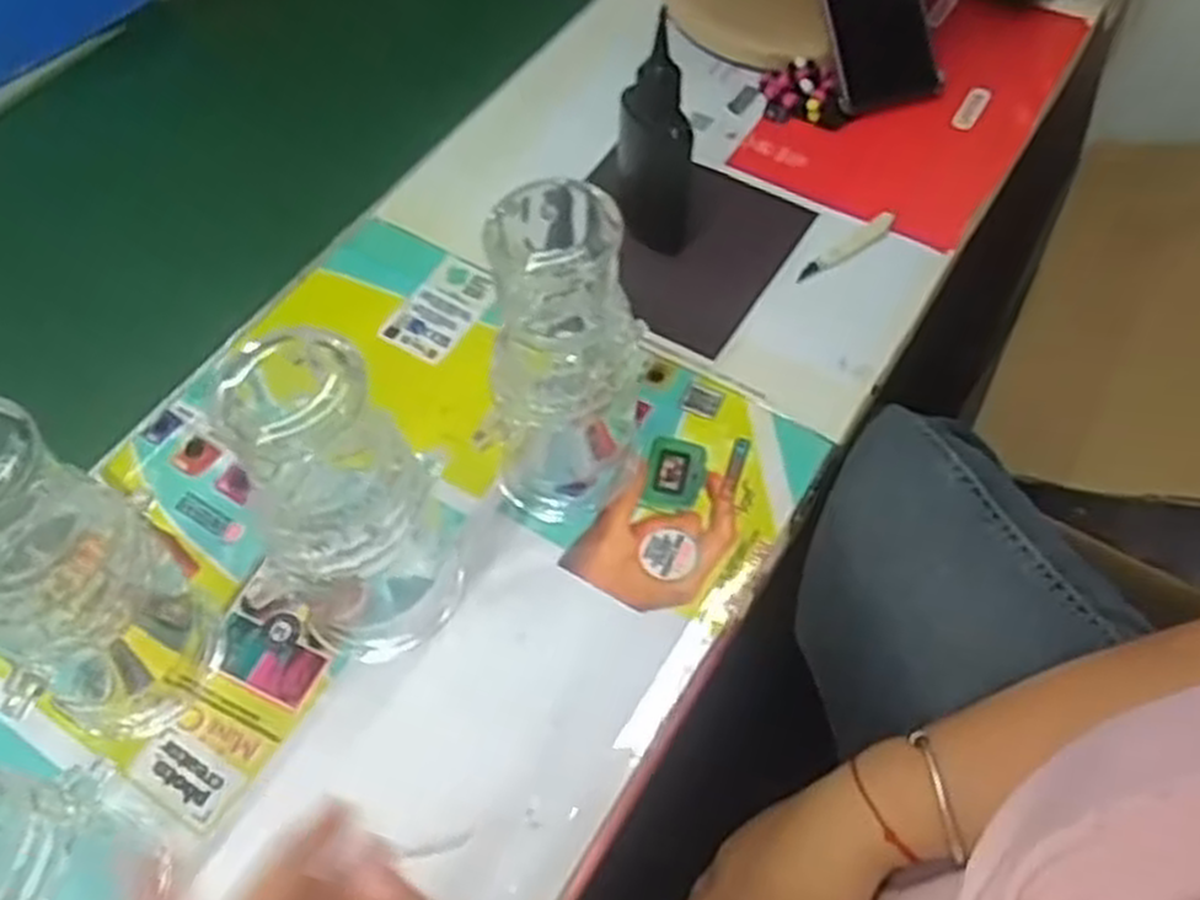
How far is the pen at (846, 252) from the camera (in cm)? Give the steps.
Opposite edges: (796, 279), (895, 216)
True size parallel to the image plane ≈ 7.3 cm
Apparent size = √((895 - 796)² + (279 - 216)²) = 117 px
Focal length ≈ 950 px
Distance = focal length × true size / apparent size = 950 × 7.3 / 117 = 59.3 cm
